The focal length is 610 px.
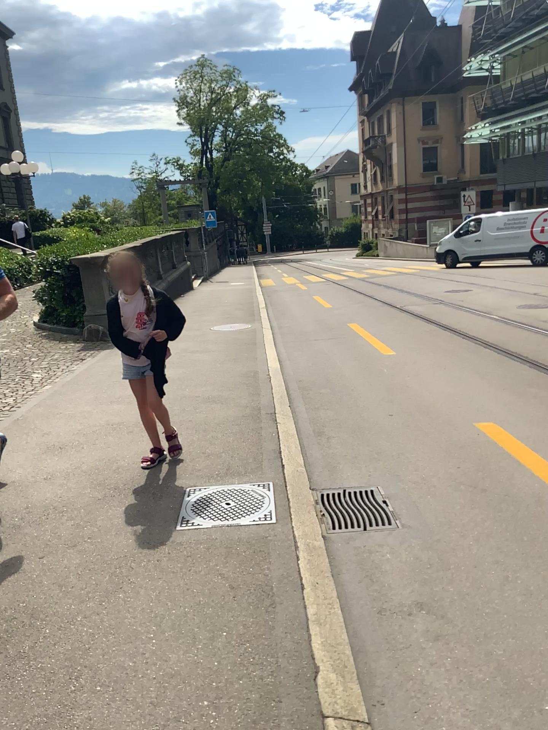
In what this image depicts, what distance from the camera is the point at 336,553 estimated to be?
288 centimetres

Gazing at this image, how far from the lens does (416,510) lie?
3.29 meters

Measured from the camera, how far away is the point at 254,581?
2.57m

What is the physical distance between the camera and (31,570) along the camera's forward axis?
2.76 meters

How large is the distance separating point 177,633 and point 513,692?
1.17 meters

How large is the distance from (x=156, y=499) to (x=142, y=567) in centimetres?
71

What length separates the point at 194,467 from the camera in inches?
157

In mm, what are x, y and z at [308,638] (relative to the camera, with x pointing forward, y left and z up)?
(2197, -128, -1021)

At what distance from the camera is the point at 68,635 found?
227cm

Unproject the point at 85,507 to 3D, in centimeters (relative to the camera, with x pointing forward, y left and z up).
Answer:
(339, 105, -84)

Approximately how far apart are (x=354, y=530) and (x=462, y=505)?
2.17 ft

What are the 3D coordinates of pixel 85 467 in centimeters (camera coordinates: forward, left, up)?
(401, 124, -73)

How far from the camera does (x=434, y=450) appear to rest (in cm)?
411

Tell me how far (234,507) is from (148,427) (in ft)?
3.00

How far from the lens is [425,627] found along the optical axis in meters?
2.32

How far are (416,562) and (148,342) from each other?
204cm

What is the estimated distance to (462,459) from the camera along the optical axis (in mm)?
3957

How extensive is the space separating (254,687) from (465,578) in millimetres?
1115
